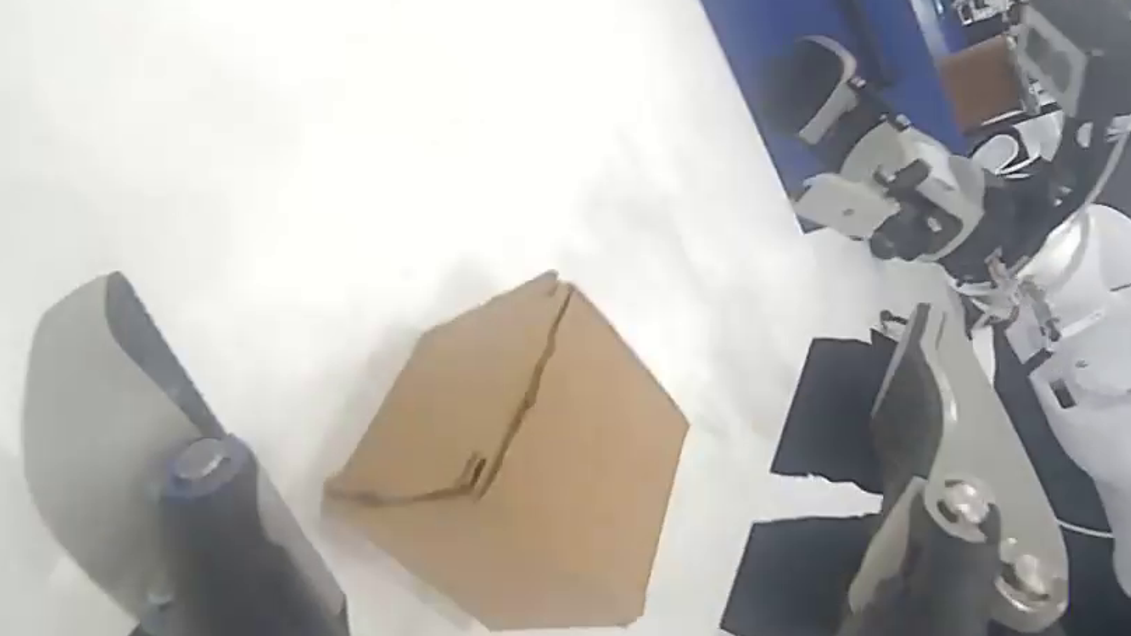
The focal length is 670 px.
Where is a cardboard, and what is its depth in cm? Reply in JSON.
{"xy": [511, 467], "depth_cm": 18.6}
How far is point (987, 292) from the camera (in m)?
0.36
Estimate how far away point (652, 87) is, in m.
0.50
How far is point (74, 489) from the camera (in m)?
0.08
